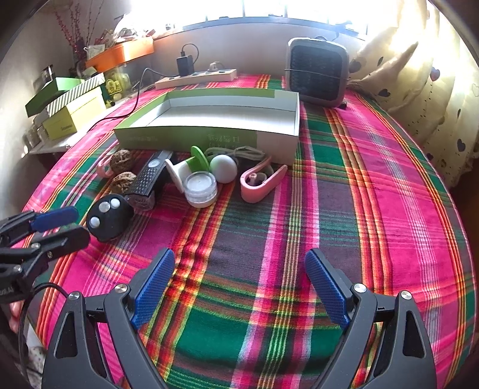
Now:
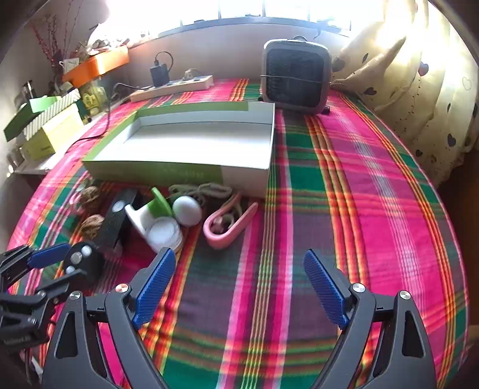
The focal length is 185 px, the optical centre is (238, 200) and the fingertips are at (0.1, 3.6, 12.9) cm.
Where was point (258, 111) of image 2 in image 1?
[283, 98]
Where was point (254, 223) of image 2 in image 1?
[283, 184]
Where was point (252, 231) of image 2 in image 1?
[282, 190]
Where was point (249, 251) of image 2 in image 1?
[279, 206]
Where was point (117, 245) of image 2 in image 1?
[151, 196]
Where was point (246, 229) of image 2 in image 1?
[276, 188]
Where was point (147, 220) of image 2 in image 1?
[185, 173]
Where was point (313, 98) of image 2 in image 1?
[331, 92]
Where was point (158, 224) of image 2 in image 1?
[196, 177]
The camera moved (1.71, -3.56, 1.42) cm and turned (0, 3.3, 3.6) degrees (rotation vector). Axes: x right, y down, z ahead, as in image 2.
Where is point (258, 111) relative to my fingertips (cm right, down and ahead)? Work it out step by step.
In image 1: (283, 98)
Lens distortion: too large to triangulate
Depth by eye ≈ 23.9 cm
Right of the camera ≈ 2.8 cm
Down from the camera ≈ -12.7 cm
Offset = (right, down, depth) − fingertips = (2.8, -12.7, 23.9) − (0.1, 3.6, 12.9) = (2.7, -16.3, 11.0) cm
Is that point where the fingertips would close? no
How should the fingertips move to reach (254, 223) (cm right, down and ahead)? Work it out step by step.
In image 1: (283, 184)
Lens distortion: small
Without the rotation = (283, 184) rotated by (0, -3.3, -3.6) degrees = (271, 182)
Shift in y = 182 − 223 = -41 px
Pixels from centre = 182 − 200 = -18 px
Depth = (focal length × move down − pixels from centre × move ahead) ÷ shift = (185 × (-3.56) − (-18) × 1.42) ÷ (-41) = (-658.6 − (-25.56)) ÷ (-41) = -633.04 ÷ (-41) = 15.4 cm
Right of the camera = (x − centre x) × depth ÷ focal length = (254 − 238) × 15.4 ÷ 185 = 1.3 cm
Down from the camera = (y − centre y) × depth ÷ focal length = (223 − 200) × 15.4 ÷ 185 = 1.9 cm
Offset = (right, down, depth) − fingertips = (1.3, 1.9, 15.4) − (0.1, 3.6, 12.9) = (1.2, -1.7, 2.5) cm
Is that point where the fingertips would close? no
